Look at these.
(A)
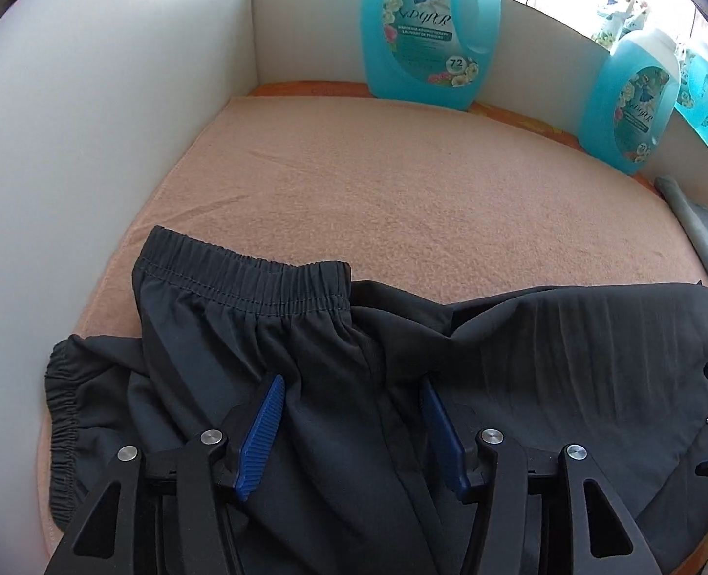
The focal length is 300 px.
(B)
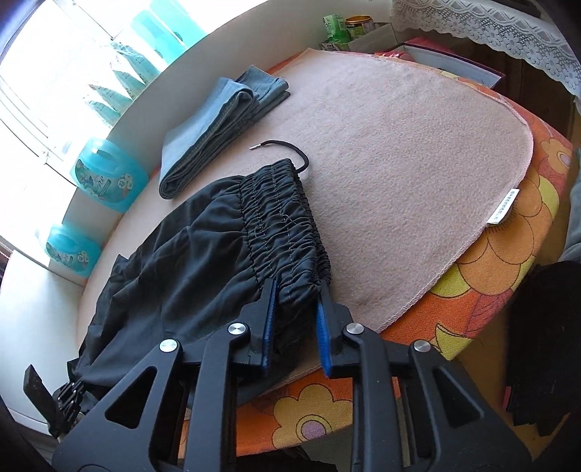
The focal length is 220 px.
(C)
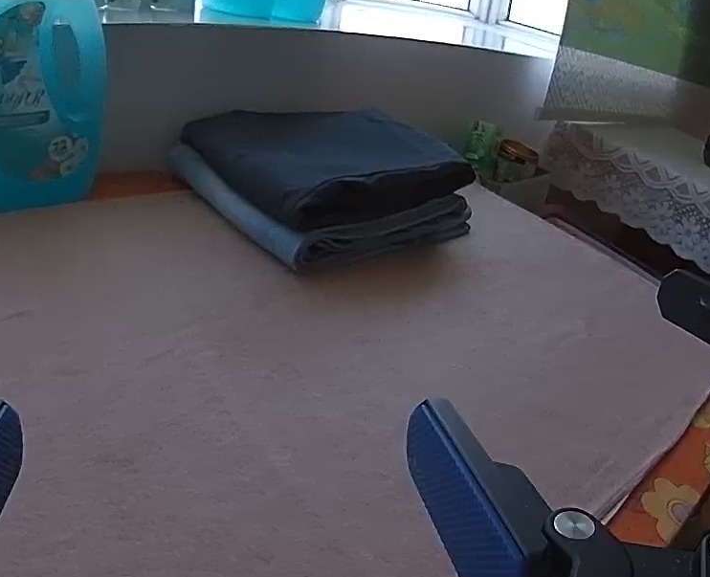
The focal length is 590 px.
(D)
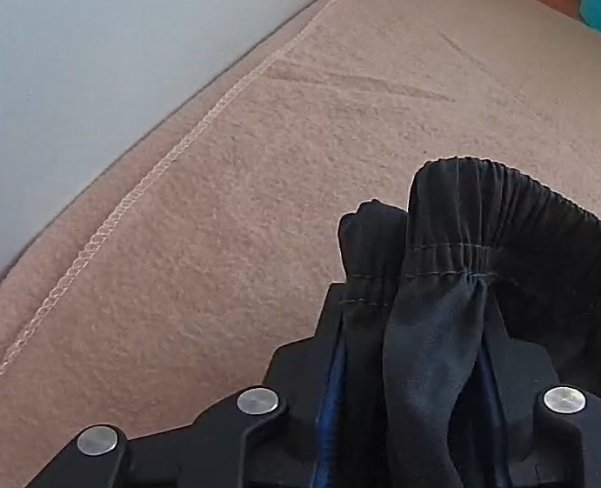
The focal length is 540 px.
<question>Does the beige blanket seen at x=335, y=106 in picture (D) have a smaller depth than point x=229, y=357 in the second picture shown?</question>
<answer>No</answer>
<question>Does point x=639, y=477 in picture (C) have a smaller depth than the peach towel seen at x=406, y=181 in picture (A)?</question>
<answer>No</answer>
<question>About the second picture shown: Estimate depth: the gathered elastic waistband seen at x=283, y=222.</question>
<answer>0.159 meters</answer>
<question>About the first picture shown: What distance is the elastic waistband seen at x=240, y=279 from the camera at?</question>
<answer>0.127 meters</answer>
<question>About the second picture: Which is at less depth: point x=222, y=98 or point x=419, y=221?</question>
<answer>Point x=419, y=221</answer>
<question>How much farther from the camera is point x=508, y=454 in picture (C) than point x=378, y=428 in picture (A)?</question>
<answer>0.261 meters</answer>
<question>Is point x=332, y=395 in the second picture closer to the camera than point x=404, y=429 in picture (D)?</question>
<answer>No</answer>
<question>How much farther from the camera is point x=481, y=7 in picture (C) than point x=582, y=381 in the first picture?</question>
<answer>1.767 meters</answer>
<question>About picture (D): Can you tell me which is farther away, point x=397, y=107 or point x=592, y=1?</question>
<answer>Point x=592, y=1</answer>
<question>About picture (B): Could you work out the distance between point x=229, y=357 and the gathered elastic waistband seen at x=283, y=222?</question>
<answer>0.108 meters</answer>
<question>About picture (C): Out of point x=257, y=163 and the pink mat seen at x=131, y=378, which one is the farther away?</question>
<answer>Point x=257, y=163</answer>
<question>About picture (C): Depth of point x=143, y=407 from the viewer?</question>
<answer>0.324 meters</answer>
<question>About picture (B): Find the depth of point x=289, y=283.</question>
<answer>0.121 meters</answer>
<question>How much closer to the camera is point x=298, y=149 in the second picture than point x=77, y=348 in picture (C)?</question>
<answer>0.121 meters</answer>
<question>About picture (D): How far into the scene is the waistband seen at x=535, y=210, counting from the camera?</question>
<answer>0.113 meters</answer>
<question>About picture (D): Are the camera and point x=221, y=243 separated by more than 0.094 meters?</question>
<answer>Yes</answer>
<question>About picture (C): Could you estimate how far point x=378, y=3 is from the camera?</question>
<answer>1.645 meters</answer>
